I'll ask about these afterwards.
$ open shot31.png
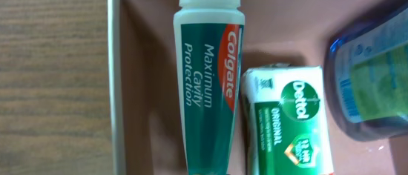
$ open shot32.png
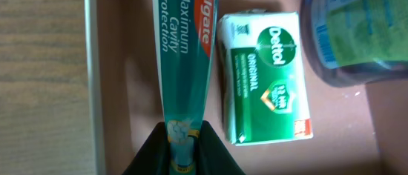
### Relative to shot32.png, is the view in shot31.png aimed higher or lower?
Higher.

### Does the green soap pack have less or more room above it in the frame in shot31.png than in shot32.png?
More.

